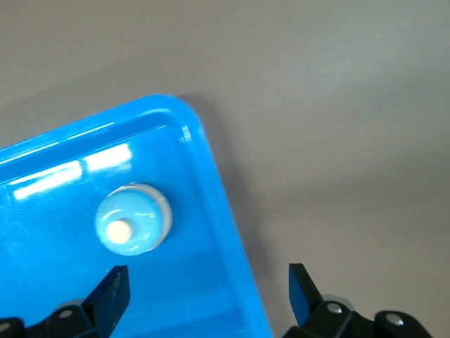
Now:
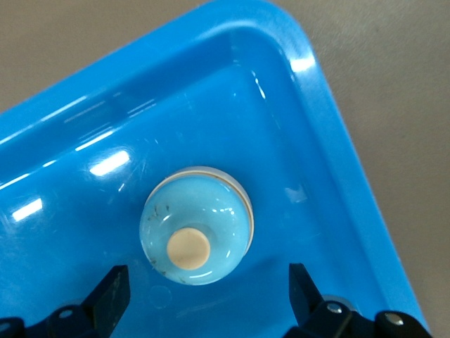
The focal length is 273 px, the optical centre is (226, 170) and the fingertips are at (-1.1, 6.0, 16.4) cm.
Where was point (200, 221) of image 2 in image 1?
[129, 217]
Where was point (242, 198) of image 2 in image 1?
[162, 205]
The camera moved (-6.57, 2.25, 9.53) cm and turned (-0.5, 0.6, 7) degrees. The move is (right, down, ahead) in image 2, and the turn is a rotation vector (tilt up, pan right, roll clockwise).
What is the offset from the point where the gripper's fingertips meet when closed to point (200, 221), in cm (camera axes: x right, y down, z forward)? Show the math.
Match in image 1: (129, 217)
Lens distortion: small
Without the rotation = (129, 217) rotated by (0.5, -0.6, -7) degrees = (132, 226)
Shift in x = 132 − 200 = -68 px
Pixels from centre = 132 − 226 = -94 px
Depth = (focal length × move right − pixels from centre × move ahead) / shift = (273 × (-6.57) − (-94) × 9.53) / (-68) = (-1793.61 − (-895.82)) / (-68) = -897.79 / (-68) = 13.2 cm
Right of the camera = (x − centre x) × depth / focal length = (200 − 226) × 13.2 / 273 = -1.3 cm
Down from the camera = (y − centre y) × depth / focal length = (221 − 170) × 13.2 / 273 = 2.5 cm
Offset = (right, down, depth) − fingertips = (-1.3, 2.5, 13.2) − (-1.1, 6.0, 16.4) = (-0.2, -3.5, -3.2) cm
Between the fingers? no
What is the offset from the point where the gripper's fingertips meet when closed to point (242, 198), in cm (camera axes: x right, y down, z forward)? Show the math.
Match in image 1: (162, 205)
Lens distortion: small
Without the rotation = (162, 205) rotated by (0.5, -0.6, -7) degrees = (164, 210)
Shift in x = 164 − 242 = -78 px
Pixels from centre = 164 − 226 = -62 px
Depth = (focal length × move right − pixels from centre × move ahead) / shift = (273 × (-6.57) − (-62) × 9.53) / (-78) = (-1793.61 − (-590.86)) / (-78) = -1202.75 / (-78) = 15.4 cm
Right of the camera = (x − centre x) × depth / focal length = (242 − 226) × 15.4 / 273 = 0.9 cm
Down from the camera = (y − centre y) × depth / focal length = (198 − 170) × 15.4 / 273 = 1.6 cm
Offset = (right, down, depth) − fingertips = (0.9, 1.6, 15.4) − (-1.1, 6.0, 16.4) = (2.0, -4.4, -1.0) cm
Between the fingers? no
